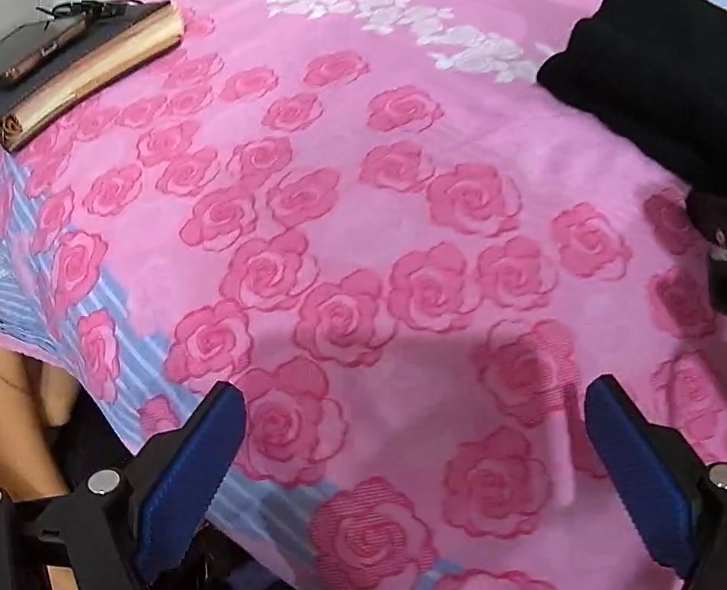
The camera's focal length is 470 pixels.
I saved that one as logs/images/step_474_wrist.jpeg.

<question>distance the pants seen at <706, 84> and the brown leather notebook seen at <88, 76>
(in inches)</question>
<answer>13.4</answer>
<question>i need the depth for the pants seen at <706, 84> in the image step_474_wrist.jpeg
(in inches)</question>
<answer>6.0</answer>
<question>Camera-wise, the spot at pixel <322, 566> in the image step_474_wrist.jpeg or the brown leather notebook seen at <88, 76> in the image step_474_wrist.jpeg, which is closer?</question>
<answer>spot at pixel <322, 566> in the image step_474_wrist.jpeg</answer>
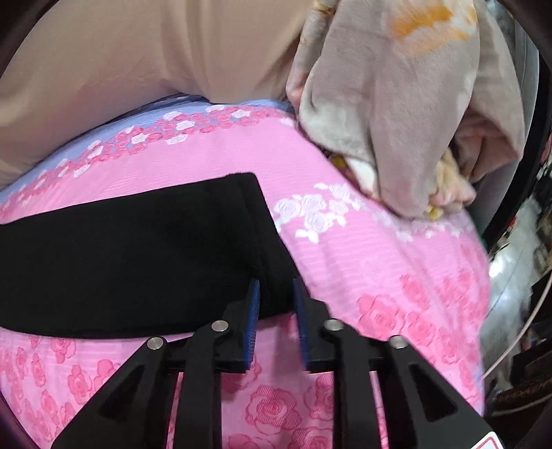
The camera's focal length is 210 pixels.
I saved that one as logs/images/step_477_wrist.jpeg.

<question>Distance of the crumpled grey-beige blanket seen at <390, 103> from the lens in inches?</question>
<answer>8.2</answer>
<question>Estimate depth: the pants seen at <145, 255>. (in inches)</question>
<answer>5.4</answer>
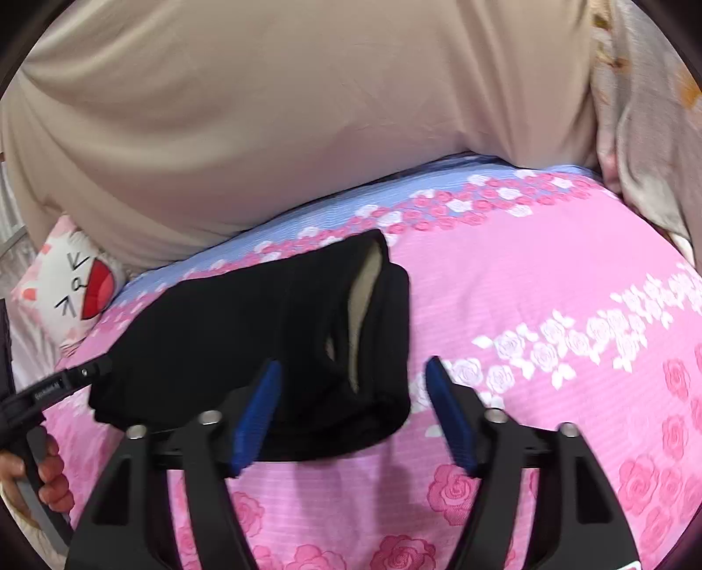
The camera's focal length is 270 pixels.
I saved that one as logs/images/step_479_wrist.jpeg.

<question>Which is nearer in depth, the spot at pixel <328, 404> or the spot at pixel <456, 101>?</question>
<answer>spot at pixel <328, 404></answer>
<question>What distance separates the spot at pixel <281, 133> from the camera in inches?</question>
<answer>12.7</answer>
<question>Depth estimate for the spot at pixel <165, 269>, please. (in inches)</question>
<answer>22.7</answer>
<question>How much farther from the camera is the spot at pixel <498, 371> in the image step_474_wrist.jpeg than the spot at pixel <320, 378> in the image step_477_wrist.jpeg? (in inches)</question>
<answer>1.2</answer>
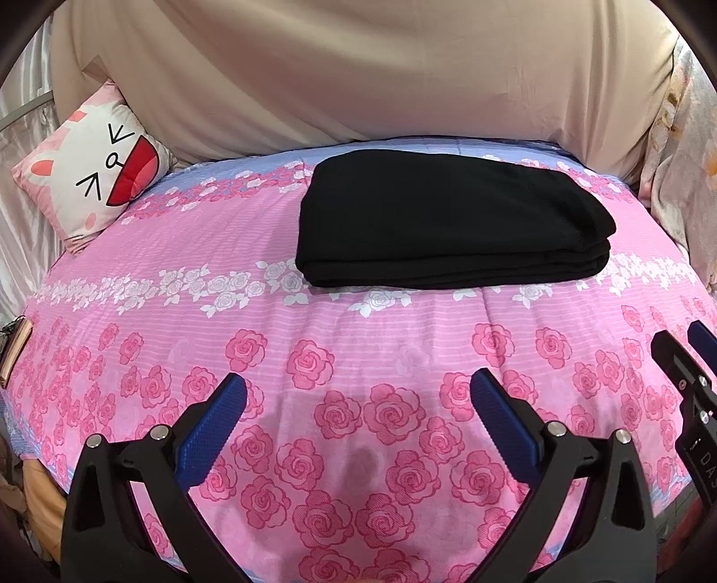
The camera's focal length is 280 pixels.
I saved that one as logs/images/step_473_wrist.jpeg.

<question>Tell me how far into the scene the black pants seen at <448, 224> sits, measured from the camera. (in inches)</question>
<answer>8.3</answer>
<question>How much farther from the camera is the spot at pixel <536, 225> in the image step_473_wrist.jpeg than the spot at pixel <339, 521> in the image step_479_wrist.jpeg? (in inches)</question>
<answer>3.4</answer>
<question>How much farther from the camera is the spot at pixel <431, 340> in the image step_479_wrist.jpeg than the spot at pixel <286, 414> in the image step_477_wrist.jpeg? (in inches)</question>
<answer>4.5</answer>
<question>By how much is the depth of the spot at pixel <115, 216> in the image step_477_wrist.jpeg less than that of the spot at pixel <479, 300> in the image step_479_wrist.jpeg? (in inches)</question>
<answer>2.2</answer>
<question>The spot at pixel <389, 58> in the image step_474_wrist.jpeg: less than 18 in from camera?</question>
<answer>Yep</answer>
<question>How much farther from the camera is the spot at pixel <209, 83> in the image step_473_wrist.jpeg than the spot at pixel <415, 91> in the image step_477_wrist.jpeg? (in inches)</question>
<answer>7.8</answer>
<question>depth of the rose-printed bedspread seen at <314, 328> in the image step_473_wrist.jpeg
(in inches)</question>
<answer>8.2</answer>
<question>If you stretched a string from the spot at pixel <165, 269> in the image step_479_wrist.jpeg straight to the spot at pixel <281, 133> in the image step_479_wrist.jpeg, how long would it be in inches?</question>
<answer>19.0</answer>
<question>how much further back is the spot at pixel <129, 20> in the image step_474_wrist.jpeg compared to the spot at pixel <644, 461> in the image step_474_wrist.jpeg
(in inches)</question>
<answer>6.4</answer>
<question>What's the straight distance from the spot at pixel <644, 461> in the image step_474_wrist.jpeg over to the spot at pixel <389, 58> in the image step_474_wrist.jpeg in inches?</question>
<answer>9.1</answer>
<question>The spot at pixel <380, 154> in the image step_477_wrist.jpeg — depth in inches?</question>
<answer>10.0</answer>
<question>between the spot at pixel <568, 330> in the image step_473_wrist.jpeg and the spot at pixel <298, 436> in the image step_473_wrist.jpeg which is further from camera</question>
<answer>spot at pixel <568, 330> in the image step_473_wrist.jpeg</answer>
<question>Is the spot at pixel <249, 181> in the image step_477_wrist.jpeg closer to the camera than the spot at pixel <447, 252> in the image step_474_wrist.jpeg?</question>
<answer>Nope</answer>
